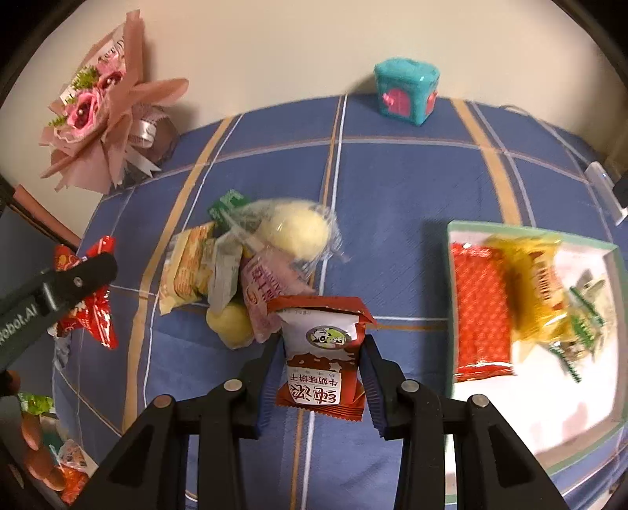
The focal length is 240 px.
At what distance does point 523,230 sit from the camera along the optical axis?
16.2 cm

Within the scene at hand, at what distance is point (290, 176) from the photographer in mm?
275

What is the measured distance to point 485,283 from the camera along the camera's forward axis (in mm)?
171

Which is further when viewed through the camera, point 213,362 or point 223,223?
point 223,223

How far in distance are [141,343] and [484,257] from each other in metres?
0.386

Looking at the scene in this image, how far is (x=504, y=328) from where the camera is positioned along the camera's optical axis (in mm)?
151

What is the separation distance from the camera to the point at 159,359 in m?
0.217

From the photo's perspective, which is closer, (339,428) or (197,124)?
(339,428)

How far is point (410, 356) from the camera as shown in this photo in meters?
0.175

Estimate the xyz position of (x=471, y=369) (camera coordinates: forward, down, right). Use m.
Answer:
(0.147, 0.071, 0.116)

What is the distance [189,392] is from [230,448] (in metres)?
0.196

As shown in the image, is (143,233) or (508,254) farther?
(143,233)

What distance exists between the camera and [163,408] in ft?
0.195

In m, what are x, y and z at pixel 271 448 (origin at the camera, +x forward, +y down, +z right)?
(0.164, 0.148, -0.040)

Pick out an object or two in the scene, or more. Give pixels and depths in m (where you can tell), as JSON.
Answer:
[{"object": "brown-and-white milk biscuit packet", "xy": [320, 353], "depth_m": 0.111}, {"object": "red packet", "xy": [481, 306], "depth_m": 0.164}, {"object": "white tray", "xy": [589, 412]}, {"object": "teal box", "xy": [406, 92], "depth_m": 0.234}]

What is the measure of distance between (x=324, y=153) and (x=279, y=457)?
1.089ft

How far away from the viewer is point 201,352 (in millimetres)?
212

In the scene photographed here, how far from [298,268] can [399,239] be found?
0.099m
